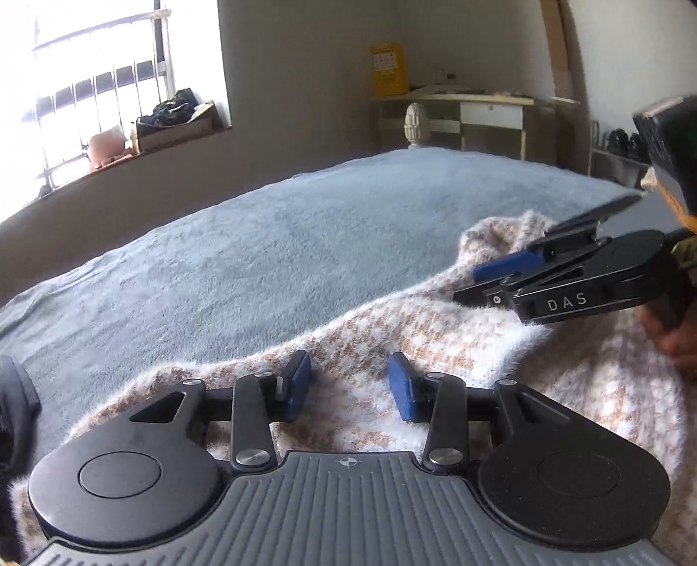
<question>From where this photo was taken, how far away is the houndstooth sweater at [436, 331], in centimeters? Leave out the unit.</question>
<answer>16.0</answer>
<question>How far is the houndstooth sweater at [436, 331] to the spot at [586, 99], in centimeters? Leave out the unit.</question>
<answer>167.0</answer>
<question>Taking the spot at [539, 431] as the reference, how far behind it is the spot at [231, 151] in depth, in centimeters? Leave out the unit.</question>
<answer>108.3</answer>
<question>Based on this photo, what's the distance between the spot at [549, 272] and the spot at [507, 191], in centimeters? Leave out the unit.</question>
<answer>38.1</answer>
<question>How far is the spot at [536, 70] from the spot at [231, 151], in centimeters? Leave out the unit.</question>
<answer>146.5</answer>
